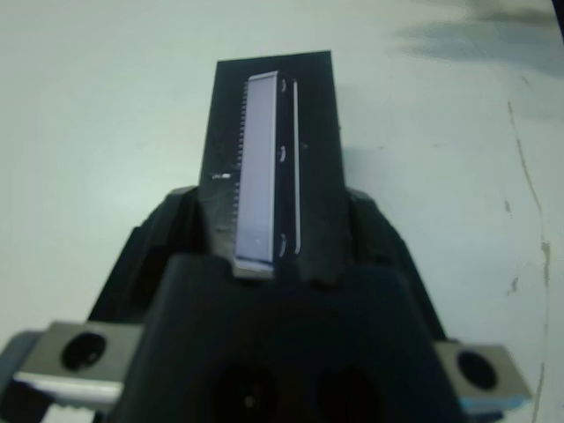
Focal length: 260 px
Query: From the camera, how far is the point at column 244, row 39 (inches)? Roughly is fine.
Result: Approximately 9 in.
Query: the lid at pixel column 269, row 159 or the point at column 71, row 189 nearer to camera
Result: Should be the lid at pixel column 269, row 159.
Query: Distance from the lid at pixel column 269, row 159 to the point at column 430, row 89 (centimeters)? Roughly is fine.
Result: Roughly 17 cm.
